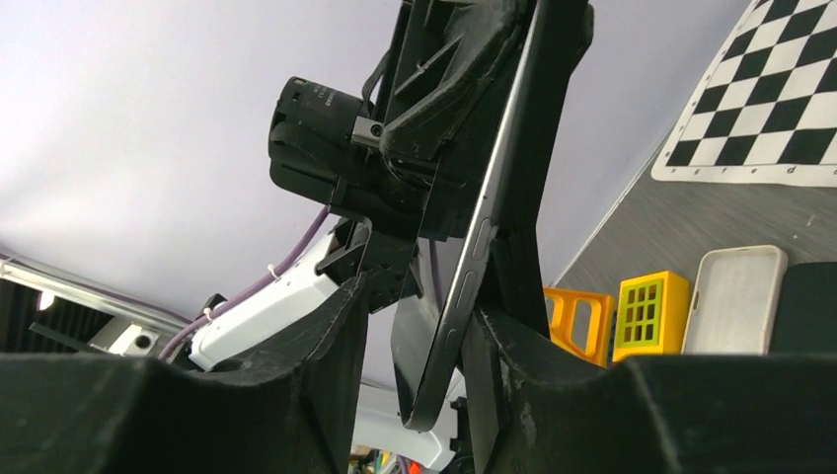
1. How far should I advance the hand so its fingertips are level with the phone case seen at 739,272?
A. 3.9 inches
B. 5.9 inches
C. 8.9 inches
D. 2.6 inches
B
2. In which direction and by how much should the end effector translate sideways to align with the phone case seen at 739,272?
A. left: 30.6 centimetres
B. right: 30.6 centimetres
B
